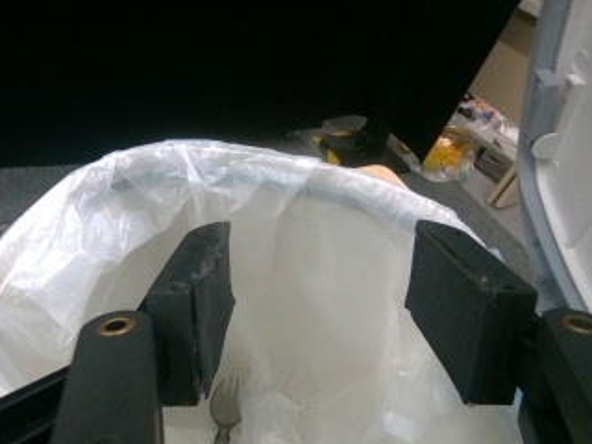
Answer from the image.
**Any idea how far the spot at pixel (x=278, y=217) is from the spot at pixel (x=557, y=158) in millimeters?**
131 mm

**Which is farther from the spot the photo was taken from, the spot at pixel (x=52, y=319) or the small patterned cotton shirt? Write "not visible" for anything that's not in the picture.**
not visible

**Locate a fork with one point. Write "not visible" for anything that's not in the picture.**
(x=224, y=407)

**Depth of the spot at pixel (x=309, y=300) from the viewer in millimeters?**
256 mm

